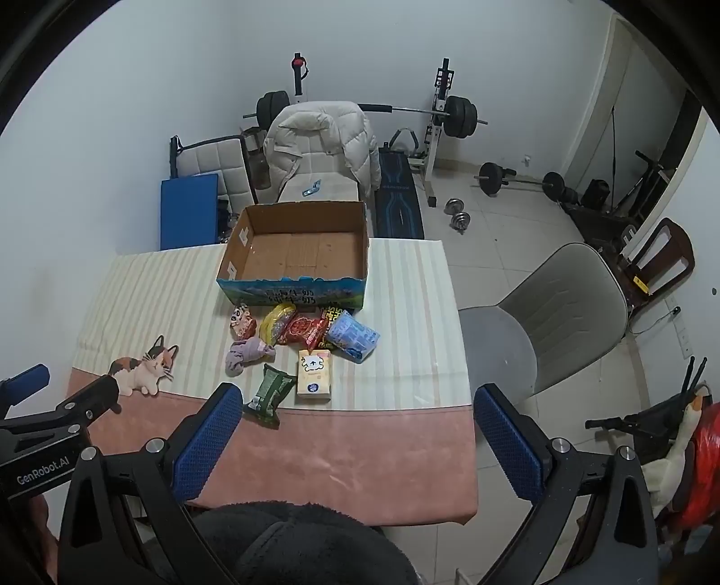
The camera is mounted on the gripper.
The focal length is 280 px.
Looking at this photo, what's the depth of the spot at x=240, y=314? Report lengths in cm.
56.7 cm.
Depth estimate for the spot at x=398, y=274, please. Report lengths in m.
0.668 m.
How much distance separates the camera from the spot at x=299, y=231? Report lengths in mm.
723 mm.
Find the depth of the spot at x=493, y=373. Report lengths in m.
0.803 m.
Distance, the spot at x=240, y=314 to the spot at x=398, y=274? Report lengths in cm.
37.8 cm.
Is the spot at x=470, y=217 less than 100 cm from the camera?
No.
